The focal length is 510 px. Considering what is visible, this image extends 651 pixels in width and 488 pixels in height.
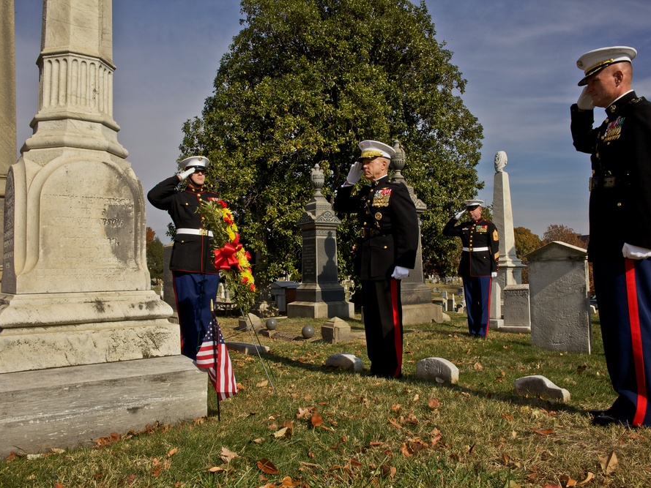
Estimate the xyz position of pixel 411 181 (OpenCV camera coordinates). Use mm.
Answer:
(3186, -2341, 19026)

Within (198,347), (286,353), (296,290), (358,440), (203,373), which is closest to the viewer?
(358,440)

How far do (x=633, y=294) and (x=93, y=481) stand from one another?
3462mm

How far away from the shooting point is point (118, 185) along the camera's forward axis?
162 inches

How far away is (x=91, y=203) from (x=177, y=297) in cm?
216

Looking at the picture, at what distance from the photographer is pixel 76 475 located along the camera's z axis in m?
2.76

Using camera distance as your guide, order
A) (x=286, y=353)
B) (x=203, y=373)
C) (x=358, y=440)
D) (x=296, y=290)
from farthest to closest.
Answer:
(x=296, y=290) > (x=286, y=353) > (x=203, y=373) > (x=358, y=440)

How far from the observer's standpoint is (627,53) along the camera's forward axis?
345 cm

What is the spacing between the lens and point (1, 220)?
31.6ft

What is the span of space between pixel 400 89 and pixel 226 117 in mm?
7033

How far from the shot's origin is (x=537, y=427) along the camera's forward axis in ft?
11.2

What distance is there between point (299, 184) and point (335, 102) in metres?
3.72

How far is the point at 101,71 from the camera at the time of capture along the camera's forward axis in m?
4.32

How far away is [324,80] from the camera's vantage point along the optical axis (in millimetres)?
18782

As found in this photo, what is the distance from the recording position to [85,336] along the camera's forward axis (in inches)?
145

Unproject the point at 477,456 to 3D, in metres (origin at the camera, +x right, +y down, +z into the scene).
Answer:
(0.87, 1.22, 2.94)

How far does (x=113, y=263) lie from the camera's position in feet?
13.3

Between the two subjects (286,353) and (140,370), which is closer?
(140,370)

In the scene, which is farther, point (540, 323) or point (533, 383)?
point (540, 323)

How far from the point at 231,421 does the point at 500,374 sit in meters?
3.02

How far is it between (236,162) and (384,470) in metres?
15.3

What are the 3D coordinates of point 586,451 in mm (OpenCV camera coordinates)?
(1529, 1216, 2996)

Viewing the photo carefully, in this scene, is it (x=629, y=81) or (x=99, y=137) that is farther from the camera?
(x=99, y=137)
